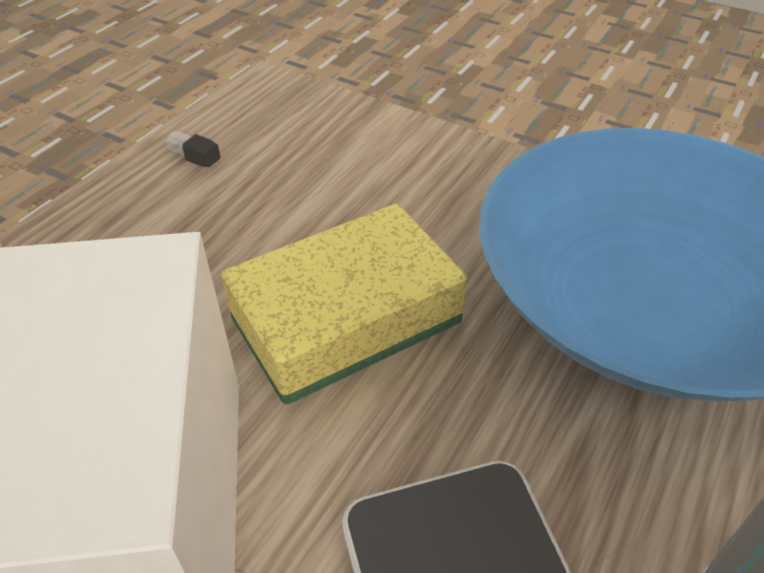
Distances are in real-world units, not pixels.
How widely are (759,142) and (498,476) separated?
1.518 meters

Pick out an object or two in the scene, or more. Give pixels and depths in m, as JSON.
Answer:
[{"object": "plug", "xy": [194, 148], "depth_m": 0.427}, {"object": "sponge", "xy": [343, 300], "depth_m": 0.313}]

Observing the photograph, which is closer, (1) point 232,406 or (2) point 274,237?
(1) point 232,406

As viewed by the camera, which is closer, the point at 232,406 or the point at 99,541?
the point at 99,541

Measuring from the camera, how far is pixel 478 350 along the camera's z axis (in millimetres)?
335

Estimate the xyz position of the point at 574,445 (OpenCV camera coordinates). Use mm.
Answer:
(82, 67, 299)

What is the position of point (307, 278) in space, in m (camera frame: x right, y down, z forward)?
(-0.034, -0.004, 0.322)

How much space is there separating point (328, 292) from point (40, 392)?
0.454 ft

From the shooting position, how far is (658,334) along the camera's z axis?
0.336 m

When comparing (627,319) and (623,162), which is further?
(623,162)

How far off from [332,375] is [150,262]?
0.107 m

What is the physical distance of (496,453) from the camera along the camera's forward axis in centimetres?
29.6

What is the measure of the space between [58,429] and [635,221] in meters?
0.308

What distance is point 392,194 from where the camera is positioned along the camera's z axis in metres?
0.417

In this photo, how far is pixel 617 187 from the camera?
0.389m

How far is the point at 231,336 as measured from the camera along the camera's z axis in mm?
341

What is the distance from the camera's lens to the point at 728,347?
330 millimetres

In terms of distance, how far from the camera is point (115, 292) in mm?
230
